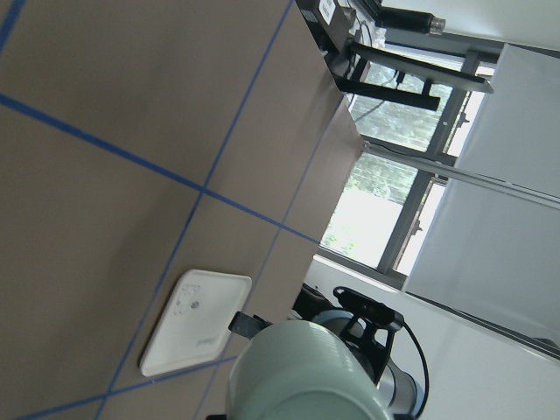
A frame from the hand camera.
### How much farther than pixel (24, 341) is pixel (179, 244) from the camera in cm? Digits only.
18.3

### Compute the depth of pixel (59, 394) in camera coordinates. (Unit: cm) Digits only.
63.2

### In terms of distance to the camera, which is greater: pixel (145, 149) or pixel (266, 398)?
pixel (145, 149)

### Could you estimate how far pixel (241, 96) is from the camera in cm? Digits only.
73.1

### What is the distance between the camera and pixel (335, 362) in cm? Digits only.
23.2

